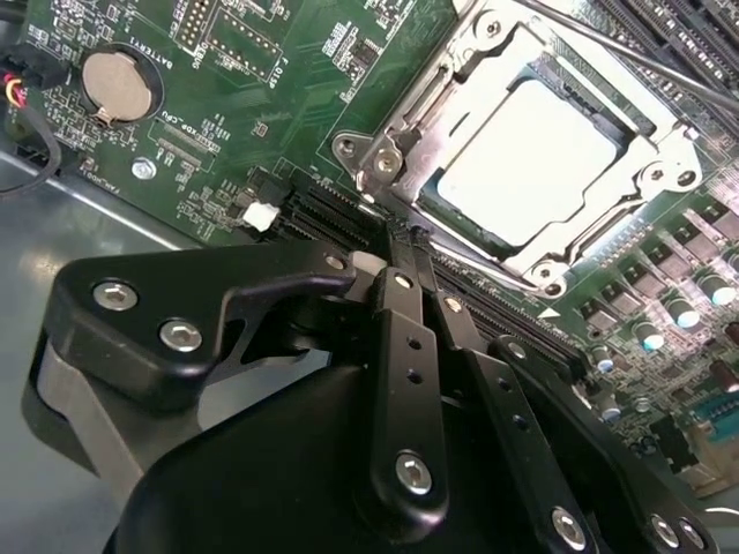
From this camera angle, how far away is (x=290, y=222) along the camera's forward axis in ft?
0.516

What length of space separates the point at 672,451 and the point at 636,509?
0.158 meters

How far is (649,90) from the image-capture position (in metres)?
0.130

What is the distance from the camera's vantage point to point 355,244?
16.3cm

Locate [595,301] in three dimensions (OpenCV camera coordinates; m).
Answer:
(0.087, 0.010, 0.174)

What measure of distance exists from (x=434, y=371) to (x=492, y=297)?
9.5 centimetres

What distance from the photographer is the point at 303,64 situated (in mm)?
132

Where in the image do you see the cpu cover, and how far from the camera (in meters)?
(647,173), 0.139 meters

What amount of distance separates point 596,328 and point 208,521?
17.1 centimetres

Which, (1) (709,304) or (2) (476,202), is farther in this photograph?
(1) (709,304)

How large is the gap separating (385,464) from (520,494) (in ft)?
0.073

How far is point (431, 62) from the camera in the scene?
127 millimetres

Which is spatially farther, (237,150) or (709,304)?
(709,304)

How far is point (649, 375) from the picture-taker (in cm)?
19.7

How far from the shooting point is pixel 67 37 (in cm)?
13.1

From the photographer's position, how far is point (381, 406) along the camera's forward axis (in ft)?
0.235

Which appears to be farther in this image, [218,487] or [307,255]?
[307,255]

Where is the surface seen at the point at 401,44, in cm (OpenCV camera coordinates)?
(1.0, -6.5, 12.8)
